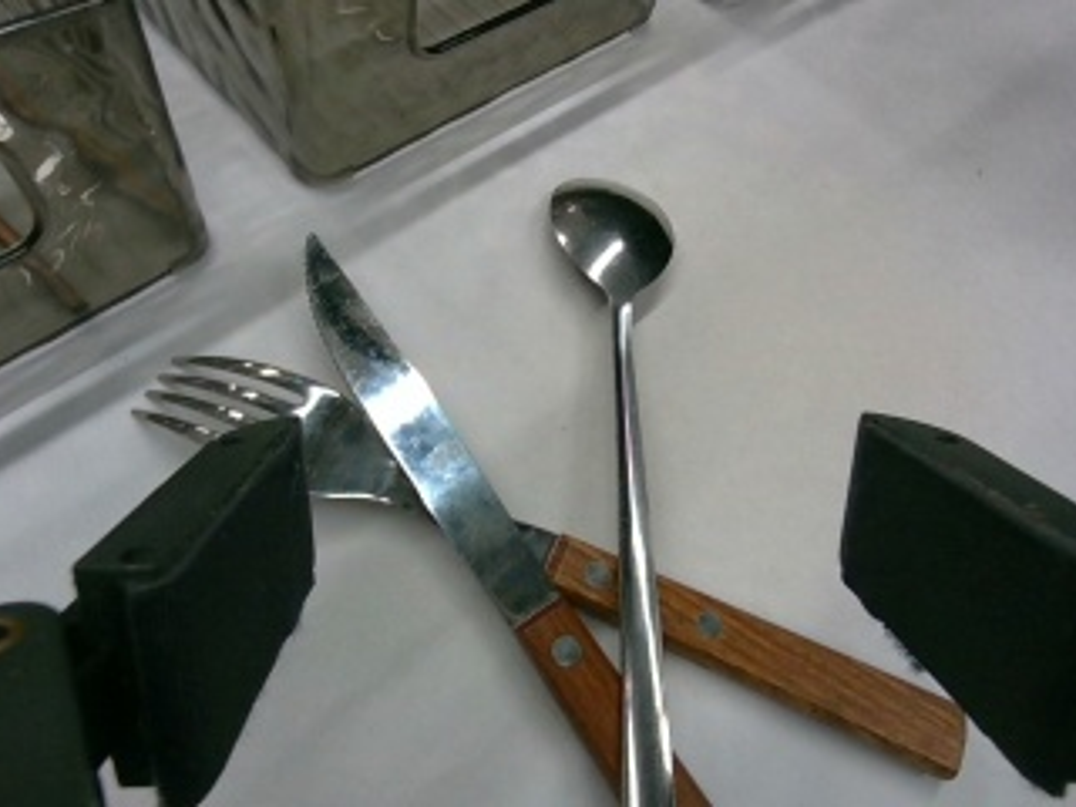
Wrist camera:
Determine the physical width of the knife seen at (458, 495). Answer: 1.5 cm
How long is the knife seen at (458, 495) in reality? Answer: 13.1 cm
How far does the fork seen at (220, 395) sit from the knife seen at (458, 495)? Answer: 6.0 cm
